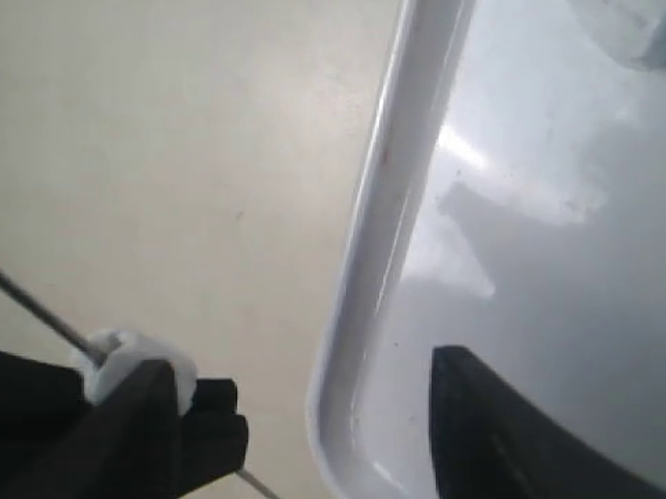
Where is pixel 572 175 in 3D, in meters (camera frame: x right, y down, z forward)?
(0.061, -0.019, 0.178)

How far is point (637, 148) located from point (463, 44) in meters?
0.058

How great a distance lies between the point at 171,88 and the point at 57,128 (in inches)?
5.50

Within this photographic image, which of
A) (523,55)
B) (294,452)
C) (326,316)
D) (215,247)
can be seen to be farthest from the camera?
(215,247)

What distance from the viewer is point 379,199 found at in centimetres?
22.0

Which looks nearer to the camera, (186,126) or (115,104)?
(186,126)

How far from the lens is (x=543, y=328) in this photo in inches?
7.47

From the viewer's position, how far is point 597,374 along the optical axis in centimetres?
18.0

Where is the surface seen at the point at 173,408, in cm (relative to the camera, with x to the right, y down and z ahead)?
(-2.7, 2.7, 11.5)

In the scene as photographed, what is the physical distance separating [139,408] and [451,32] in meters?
0.146

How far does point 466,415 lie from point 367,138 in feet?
0.441

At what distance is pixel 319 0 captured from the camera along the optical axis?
0.780 ft

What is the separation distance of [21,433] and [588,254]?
140 millimetres

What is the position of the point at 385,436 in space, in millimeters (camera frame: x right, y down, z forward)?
(18, 65, 241)

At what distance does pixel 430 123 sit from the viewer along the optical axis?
207 millimetres

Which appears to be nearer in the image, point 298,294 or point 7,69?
point 298,294

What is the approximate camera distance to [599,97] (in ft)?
0.560

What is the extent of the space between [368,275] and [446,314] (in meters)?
0.030

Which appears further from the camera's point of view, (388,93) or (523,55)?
(388,93)

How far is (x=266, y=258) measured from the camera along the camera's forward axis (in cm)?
27.6

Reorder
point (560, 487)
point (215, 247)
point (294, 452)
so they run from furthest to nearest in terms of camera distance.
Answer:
point (215, 247), point (294, 452), point (560, 487)

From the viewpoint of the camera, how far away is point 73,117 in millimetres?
395

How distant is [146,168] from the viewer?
34.0cm
